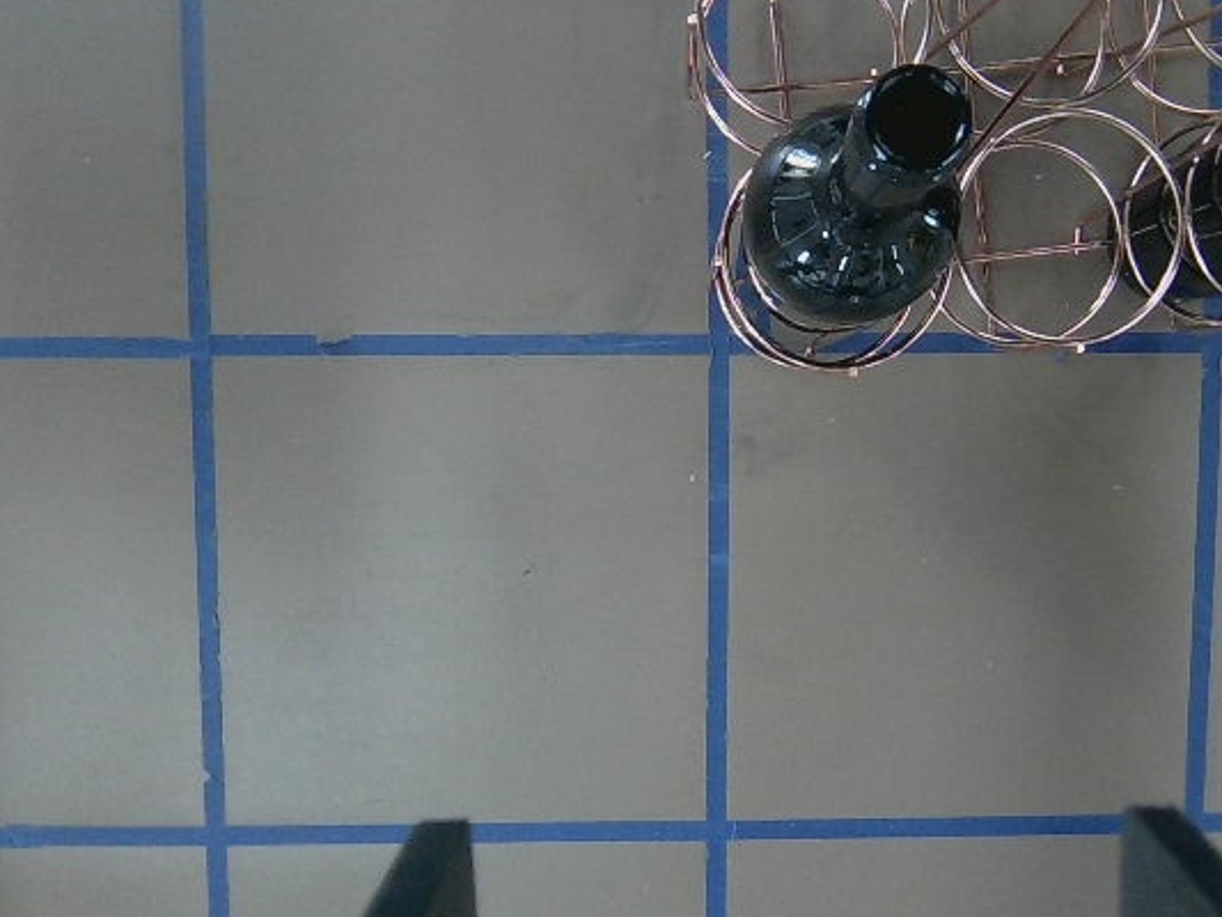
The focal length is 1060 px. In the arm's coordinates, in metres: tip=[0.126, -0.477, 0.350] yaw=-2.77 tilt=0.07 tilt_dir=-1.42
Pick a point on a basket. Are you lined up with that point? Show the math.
Basket: pixel (1039, 35)
Where the gripper would land: (727, 546)
Gap right in the image ≈ 0.150 m
Gap up in the image ≈ 0.239 m
Image right, in the arm's axes = (cos(yaw), sin(yaw)) = (cos(-2.77), sin(-2.77)) = (-0.932, -0.363)
Image up, in the arm's axes = (-sin(yaw), cos(yaw)) = (0.363, -0.932)
Move = gap right × image right + gap up × image up = 0.150 × (-0.932, -0.363) + 0.239 × (0.363, -0.932) = (-0.053, -0.277) m
Target = tip + move = (0.126, -0.477) + (-0.053, -0.277) = (0.073, -0.754) m
Length of the move = √((-0.053)² + (-0.277)²) = 0.282 m
Lined up (within 0.02 m)? 0.282 ≥ 0.02, so no
